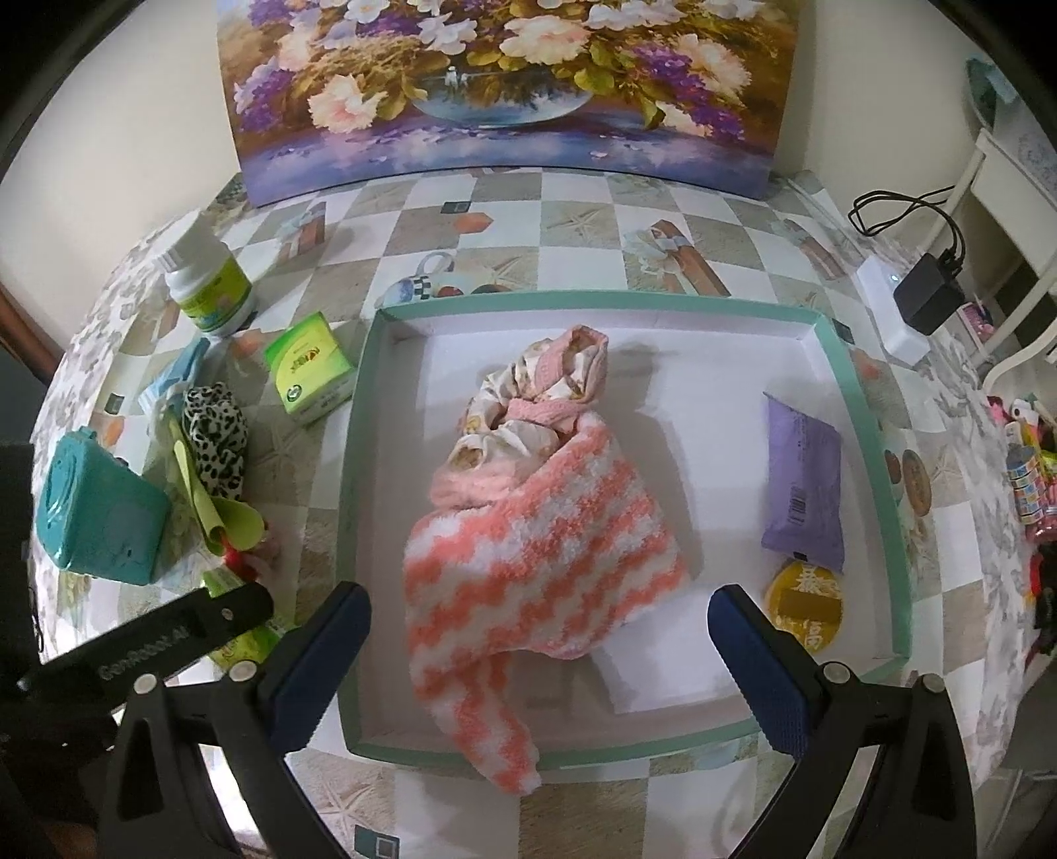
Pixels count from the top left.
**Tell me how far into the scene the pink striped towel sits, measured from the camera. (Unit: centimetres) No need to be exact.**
Approximately 14 cm.

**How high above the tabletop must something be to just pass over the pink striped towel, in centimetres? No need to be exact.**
Its top is 7 cm up.

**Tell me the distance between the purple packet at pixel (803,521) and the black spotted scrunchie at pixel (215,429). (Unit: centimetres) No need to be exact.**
Close to 31 cm.

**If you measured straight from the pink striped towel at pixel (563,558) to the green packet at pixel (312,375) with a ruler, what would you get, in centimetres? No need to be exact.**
roughly 18 cm

